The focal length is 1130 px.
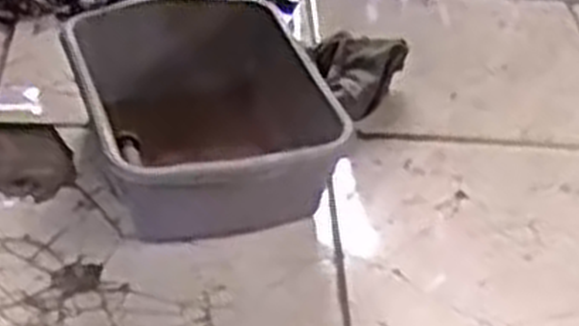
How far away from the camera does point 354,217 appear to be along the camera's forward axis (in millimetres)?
1247

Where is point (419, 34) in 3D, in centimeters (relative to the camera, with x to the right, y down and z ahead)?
(18.4, -18.0, 159.9)

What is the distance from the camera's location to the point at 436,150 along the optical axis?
1.38 m

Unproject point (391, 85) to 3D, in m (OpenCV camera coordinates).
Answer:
(0.131, -0.099, 1.457)

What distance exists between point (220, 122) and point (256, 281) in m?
0.24

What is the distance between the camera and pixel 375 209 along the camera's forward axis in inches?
49.74

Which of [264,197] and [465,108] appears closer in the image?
[264,197]

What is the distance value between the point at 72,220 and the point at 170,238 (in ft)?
0.38

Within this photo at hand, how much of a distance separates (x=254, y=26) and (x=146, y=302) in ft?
1.27

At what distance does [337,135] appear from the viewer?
3.964ft

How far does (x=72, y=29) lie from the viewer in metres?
1.33

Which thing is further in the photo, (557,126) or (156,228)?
(557,126)

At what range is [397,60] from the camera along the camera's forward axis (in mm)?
1442

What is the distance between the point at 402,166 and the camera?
1341 millimetres

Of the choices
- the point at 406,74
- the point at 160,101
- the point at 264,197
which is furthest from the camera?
the point at 406,74

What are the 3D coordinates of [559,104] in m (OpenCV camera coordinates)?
(0.361, -0.078, 1.508)

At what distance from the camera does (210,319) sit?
1.11 meters

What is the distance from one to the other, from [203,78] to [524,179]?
400 millimetres

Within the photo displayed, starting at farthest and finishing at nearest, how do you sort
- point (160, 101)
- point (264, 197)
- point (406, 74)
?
point (406, 74), point (160, 101), point (264, 197)

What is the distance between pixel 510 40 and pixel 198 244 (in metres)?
0.65

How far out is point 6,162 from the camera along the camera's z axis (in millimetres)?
1297
